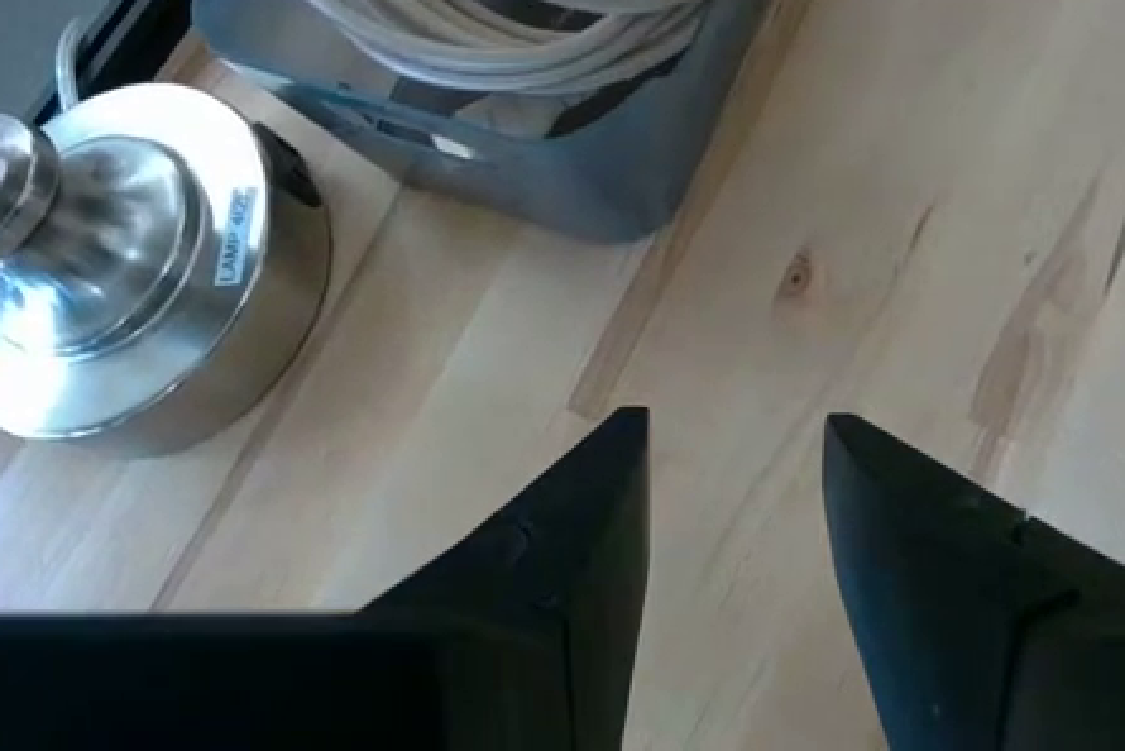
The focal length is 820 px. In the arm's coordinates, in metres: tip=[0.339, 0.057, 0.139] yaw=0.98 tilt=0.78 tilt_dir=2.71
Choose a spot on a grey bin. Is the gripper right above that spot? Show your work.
Grey bin: pixel (590, 178)
Spot straight below the gripper: (771, 564)
Offset right in the image ≈ -0.043 m
Offset up in the image ≈ 0.099 m
Image right, in the arm's axes = (cos(yaw), sin(yaw)) = (cos(0.98), sin(0.98)) = (0.557, 0.830)
Image up, in the arm's axes = (-sin(yaw), cos(yaw)) = (-0.830, 0.557)
Move = offset right × image right + offset up × image up = -0.043 × (0.557, 0.830) + 0.099 × (-0.830, 0.557) = (-0.106, 0.019) m
Goal = tip + move = (0.339, 0.057) + (-0.106, 0.019) = (0.233, 0.076) m
Length of the move = √((-0.106)² + 0.019²) = 0.108 m
Lined up (within 0.02 m)? 0.108 ≥ 0.02, so no
